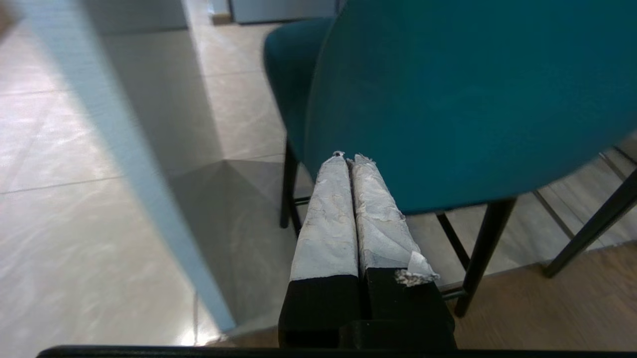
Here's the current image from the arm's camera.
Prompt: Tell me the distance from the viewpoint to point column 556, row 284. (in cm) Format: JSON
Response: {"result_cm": 91.9}

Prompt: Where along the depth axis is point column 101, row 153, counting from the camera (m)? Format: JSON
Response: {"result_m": 1.178}

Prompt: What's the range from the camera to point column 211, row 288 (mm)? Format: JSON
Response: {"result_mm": 609}

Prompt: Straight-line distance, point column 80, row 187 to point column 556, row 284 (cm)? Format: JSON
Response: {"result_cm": 151.7}

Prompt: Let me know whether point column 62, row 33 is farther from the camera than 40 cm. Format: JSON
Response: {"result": false}

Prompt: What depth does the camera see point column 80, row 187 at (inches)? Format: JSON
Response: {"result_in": 42.1}

